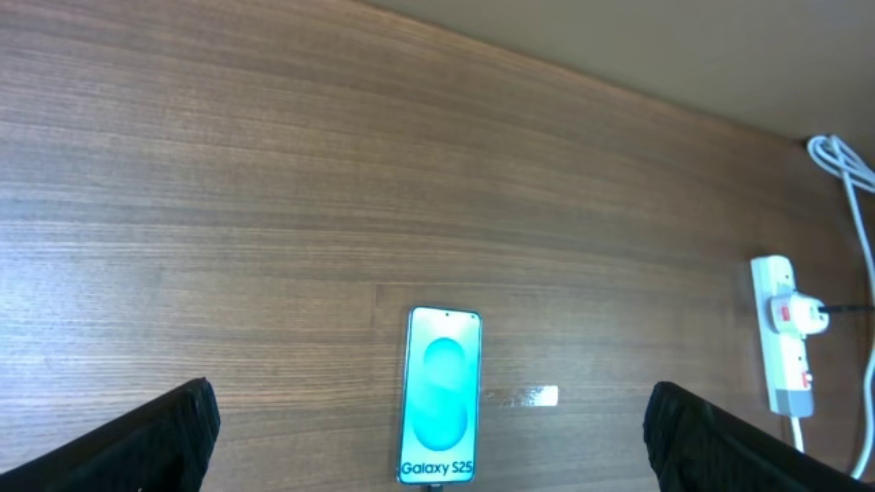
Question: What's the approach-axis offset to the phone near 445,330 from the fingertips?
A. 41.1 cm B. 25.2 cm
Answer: B

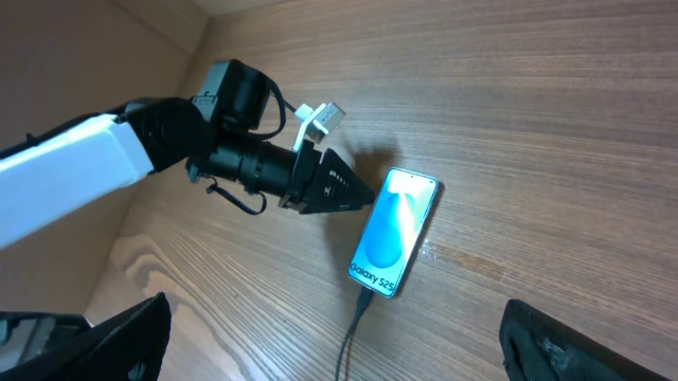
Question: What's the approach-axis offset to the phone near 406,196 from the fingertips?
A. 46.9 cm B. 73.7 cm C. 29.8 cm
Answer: C

